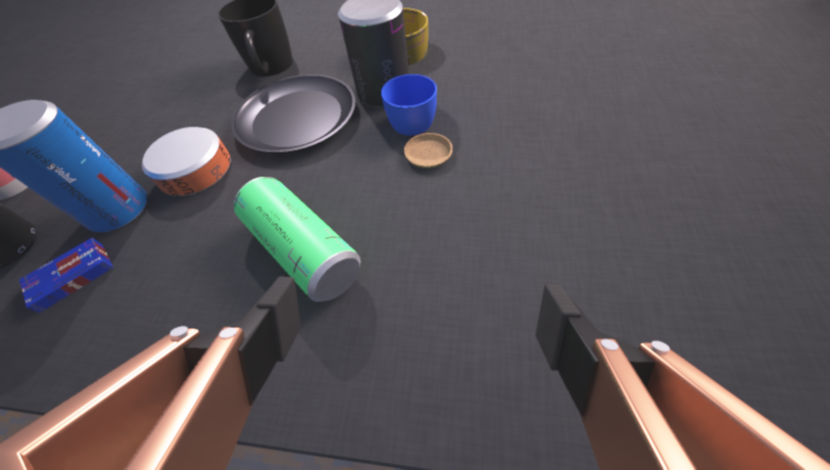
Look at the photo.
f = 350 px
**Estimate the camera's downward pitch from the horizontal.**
55°

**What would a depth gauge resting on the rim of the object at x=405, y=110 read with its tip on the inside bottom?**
4 cm

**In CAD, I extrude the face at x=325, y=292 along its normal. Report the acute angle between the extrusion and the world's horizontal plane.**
0°

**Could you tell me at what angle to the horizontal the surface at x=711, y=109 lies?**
0°

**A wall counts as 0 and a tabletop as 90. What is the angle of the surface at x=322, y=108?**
90°

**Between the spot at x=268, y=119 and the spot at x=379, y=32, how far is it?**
19 cm

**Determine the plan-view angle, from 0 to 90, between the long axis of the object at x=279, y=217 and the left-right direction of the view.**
45°

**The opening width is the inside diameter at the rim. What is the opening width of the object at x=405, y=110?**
6 cm

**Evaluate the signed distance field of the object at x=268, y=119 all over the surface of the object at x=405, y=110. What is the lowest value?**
4 cm

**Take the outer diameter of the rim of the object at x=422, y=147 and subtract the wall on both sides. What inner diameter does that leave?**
5 cm

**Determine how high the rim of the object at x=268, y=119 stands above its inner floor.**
1 cm

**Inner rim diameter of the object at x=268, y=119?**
15 cm

